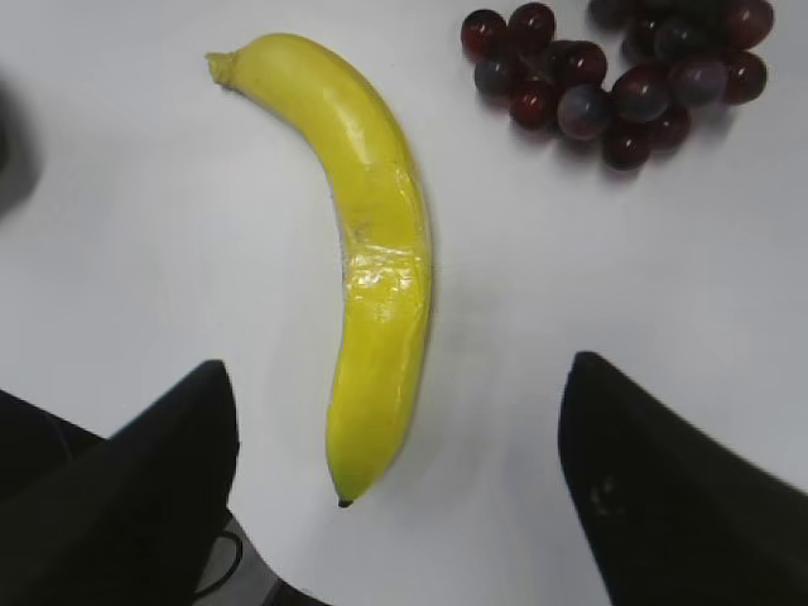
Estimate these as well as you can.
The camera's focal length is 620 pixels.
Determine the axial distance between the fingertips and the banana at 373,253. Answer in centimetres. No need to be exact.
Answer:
About 11 centimetres, forward only.
